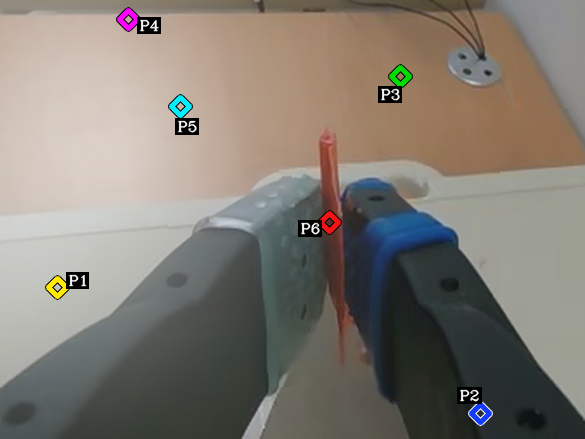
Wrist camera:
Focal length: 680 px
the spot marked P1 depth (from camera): 40.3 cm.
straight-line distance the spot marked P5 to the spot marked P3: 27.7 cm.
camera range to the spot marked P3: 85.6 cm.
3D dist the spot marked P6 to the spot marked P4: 80.3 cm.
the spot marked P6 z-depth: 12.5 cm.
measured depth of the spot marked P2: 6.5 cm.
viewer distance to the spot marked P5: 78.6 cm.
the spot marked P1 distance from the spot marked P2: 36.9 cm.
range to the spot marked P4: 86.2 cm.
